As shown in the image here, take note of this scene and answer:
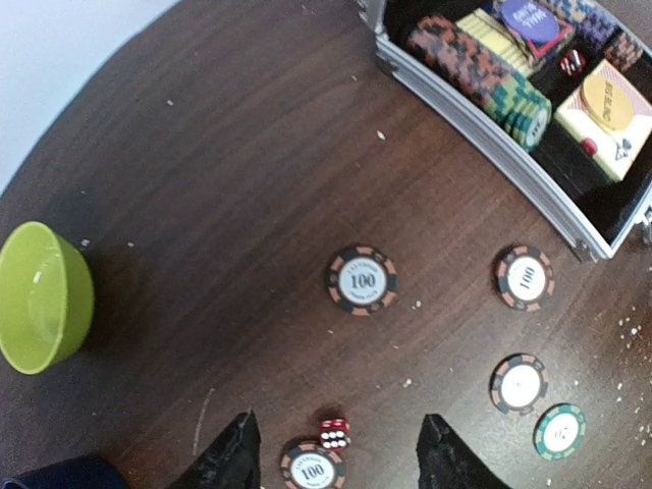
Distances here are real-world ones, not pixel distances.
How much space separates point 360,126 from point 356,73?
0.048 meters

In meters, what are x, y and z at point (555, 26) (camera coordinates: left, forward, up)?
(-0.163, 0.179, 0.168)

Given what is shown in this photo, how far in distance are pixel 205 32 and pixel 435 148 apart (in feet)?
0.776

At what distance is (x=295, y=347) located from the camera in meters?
0.203

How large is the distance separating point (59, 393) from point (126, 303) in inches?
4.85

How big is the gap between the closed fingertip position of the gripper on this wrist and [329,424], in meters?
0.104

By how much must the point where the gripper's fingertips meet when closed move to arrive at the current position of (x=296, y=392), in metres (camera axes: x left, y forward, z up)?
(0.025, 0.105, -0.032)

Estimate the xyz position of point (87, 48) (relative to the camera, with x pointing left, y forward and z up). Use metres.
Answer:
(0.262, 0.252, 0.218)

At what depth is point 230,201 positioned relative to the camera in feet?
0.736

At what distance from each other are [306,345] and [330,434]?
56 millimetres

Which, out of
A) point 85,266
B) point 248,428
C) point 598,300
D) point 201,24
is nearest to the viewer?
point 248,428

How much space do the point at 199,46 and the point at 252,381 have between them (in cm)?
28.3

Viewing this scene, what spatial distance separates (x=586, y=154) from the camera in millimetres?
182

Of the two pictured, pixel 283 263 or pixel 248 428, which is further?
pixel 283 263

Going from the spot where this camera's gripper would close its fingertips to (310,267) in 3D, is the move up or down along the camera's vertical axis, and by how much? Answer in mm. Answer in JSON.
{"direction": "up", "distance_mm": 45}

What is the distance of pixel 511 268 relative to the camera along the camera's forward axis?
19.0cm

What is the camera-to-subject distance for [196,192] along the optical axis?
22.9 centimetres

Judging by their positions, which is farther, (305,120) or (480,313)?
(305,120)

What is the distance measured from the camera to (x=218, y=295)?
214 millimetres

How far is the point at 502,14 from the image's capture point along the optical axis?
0.607 feet

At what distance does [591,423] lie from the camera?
0.171 metres

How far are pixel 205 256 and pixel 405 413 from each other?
0.536ft

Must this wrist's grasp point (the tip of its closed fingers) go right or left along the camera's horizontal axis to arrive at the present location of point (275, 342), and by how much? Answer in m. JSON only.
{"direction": "left", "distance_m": 0.038}

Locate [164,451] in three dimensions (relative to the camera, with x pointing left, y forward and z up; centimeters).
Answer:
(12.4, 20.1, -14.3)

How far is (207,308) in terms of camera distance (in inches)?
8.42

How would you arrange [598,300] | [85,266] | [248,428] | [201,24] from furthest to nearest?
[201,24]
[85,266]
[598,300]
[248,428]

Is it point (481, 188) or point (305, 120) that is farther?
point (305, 120)
